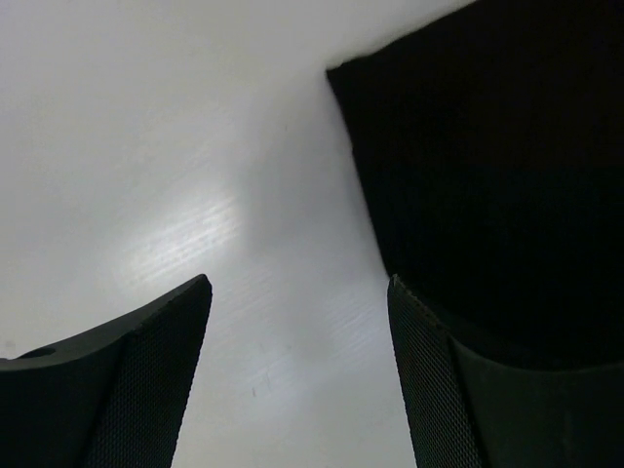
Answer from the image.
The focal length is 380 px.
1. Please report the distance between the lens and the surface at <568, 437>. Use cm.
5.0
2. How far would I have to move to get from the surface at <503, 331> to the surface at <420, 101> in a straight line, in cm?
18.8
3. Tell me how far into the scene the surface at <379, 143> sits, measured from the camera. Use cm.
28.3
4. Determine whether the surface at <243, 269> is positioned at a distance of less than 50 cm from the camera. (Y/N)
Y
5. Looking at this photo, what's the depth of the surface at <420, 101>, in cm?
27.8
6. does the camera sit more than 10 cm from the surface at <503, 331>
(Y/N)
Y
